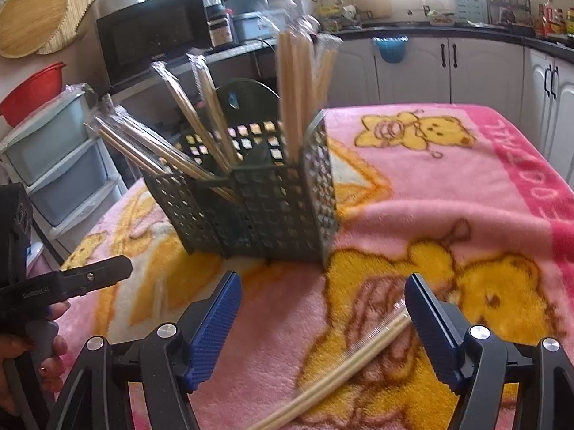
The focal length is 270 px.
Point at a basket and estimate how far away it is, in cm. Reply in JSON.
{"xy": [285, 217], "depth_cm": 21.9}
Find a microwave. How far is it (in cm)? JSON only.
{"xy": [118, 46], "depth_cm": 55.1}
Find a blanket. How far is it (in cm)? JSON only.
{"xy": [444, 194], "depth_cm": 29.5}
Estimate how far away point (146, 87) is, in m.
0.68
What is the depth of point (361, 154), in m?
0.40
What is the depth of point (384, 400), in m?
0.14
